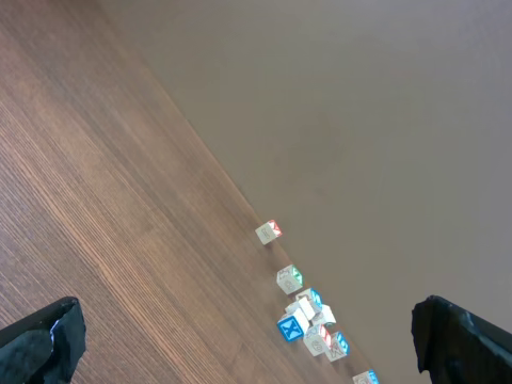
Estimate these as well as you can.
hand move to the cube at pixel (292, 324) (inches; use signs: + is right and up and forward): [2.0, -11.5, 10.6]
